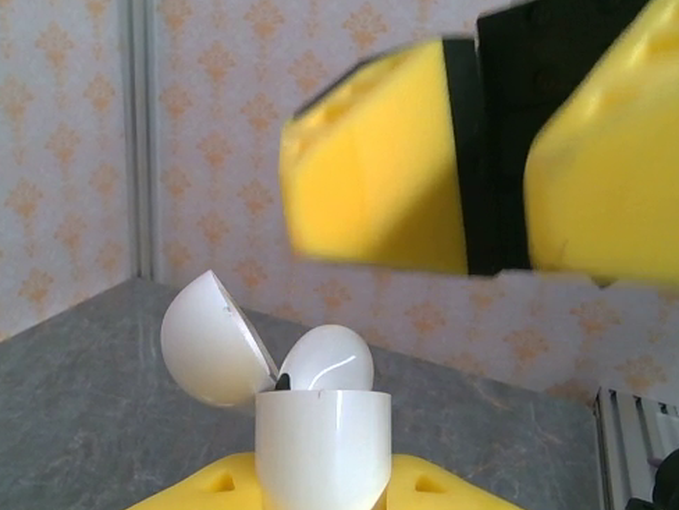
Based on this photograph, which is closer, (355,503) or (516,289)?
(355,503)

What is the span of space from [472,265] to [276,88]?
2.225 ft

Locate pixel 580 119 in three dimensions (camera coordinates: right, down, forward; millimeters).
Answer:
(27, -15, 64)

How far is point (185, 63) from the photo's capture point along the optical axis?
0.803 meters

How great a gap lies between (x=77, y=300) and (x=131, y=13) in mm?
424

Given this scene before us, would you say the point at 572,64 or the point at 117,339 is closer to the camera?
the point at 572,64

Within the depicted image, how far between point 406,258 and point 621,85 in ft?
0.195

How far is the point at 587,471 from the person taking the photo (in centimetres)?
56.5

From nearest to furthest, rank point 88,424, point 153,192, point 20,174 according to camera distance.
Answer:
point 88,424 < point 20,174 < point 153,192

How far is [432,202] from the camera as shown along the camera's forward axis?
126 mm

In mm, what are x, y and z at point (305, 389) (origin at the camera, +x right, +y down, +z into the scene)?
(-5, 20, 82)

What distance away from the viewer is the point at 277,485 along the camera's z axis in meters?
0.073

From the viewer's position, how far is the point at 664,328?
67.7 centimetres

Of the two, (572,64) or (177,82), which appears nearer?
(572,64)

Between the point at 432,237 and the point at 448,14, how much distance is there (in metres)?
0.616

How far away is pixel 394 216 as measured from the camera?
11.6 cm

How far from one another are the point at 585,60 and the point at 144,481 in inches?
19.35

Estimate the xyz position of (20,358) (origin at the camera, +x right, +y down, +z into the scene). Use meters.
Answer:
(-0.384, 0.124, 0.632)

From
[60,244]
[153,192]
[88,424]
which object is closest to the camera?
[88,424]

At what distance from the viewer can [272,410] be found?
76 mm

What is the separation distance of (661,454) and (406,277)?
366mm

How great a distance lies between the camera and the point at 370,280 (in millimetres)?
799

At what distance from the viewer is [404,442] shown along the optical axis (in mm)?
575
